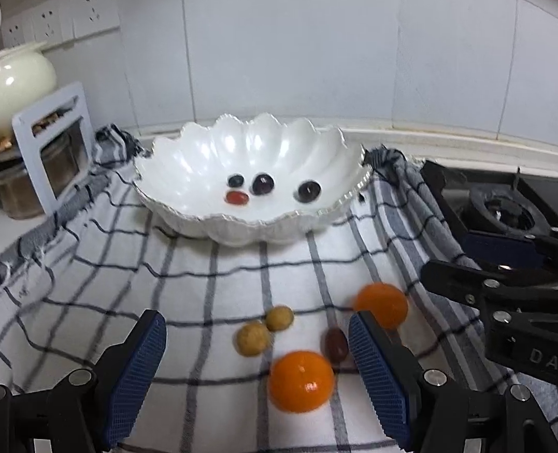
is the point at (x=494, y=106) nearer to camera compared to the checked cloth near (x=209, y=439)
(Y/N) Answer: N
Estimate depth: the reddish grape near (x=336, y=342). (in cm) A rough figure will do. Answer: 23 centimeters
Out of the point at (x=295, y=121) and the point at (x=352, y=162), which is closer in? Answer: the point at (x=352, y=162)
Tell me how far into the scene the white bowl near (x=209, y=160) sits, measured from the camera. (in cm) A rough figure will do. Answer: 45 centimeters
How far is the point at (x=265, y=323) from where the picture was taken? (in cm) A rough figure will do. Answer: 26 centimeters
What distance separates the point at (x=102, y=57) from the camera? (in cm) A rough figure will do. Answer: 41 centimeters
